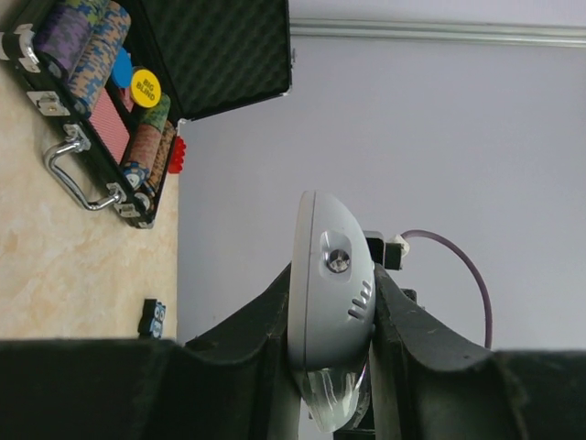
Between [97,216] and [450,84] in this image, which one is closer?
[97,216]

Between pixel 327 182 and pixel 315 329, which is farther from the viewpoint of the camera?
pixel 327 182

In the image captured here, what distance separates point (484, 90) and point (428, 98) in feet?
0.430

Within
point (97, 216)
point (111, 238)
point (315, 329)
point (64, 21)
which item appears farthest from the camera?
point (111, 238)

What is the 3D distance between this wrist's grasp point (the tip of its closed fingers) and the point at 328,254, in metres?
0.055

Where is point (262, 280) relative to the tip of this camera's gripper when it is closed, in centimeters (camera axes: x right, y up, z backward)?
(-7.8, -10.8, -69.3)

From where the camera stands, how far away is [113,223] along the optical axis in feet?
1.835

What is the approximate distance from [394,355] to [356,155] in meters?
0.797

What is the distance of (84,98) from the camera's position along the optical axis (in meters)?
0.408

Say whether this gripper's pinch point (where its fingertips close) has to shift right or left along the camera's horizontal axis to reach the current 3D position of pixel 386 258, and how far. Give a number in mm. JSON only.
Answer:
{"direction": "right", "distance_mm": 65}

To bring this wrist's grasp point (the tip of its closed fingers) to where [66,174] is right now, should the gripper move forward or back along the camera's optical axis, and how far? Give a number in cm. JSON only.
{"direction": "forward", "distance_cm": 29.2}

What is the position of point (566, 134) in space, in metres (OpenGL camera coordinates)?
(0.610, 0.192, -0.819)

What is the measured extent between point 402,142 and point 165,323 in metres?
0.595

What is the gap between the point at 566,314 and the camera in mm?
803

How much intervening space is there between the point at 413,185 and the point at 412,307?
2.553 feet

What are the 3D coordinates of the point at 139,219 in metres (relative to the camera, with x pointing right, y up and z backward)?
(-0.207, 0.001, -0.564)

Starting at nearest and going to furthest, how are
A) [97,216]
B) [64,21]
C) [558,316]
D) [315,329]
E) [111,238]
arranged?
[315,329], [64,21], [97,216], [111,238], [558,316]

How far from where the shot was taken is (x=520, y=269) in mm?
812

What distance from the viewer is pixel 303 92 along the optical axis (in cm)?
85.3

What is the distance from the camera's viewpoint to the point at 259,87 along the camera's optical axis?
0.707 metres

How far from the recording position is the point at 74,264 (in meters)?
0.474

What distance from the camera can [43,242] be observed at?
16.56 inches

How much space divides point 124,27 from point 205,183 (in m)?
0.401

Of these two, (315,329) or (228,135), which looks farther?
(228,135)

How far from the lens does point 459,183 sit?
0.827m

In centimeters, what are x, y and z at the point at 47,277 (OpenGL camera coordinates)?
(-24.8, -5.8, -42.7)

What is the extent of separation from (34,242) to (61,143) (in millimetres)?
101
